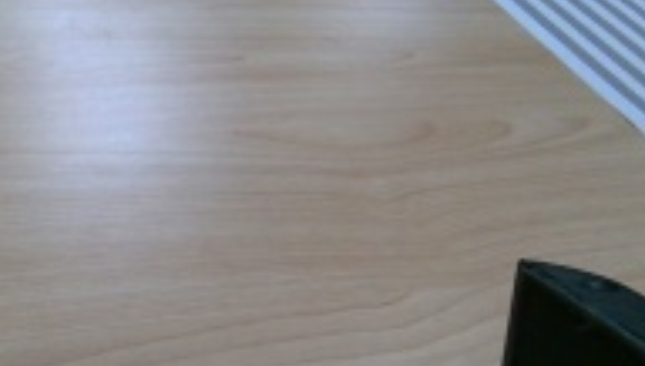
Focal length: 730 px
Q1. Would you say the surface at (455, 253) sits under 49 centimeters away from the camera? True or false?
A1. True.

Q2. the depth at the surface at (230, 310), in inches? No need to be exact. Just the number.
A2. 9

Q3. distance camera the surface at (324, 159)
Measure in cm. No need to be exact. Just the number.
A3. 31

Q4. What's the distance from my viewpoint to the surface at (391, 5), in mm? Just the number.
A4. 447

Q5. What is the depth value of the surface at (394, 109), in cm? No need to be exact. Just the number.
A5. 36

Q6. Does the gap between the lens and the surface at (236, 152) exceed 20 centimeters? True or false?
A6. True.

